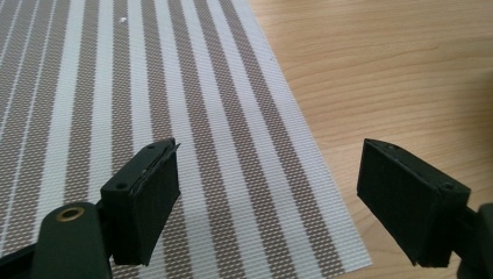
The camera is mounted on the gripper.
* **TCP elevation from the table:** 2.9 centimeters
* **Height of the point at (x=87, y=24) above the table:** 0.0 centimeters
